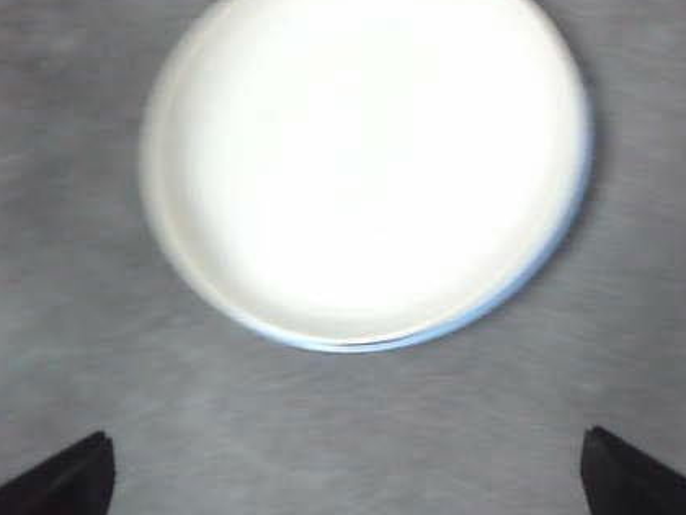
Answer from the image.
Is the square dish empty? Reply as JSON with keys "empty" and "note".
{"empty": null, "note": "The dish is round, not square. Nothing is visible in it, but the middle is overexposed and the top is cut off."}
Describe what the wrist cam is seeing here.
A round, shallow white dish with a blue outer edge sits on a dark grey surface, cut off slightly at the top of the frame. Its middle is washed out by bright light and the image is a bit blurry. Two dark gripper fingertips show at the bottom corners, and neither is touching the dish.
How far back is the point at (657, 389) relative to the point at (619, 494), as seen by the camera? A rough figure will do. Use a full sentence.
The front-to-back separation from the point at (619, 494) back to the point at (657, 389) is 203mm.
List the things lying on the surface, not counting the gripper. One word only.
Plate
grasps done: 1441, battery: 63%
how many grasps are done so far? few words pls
1441 grasps done
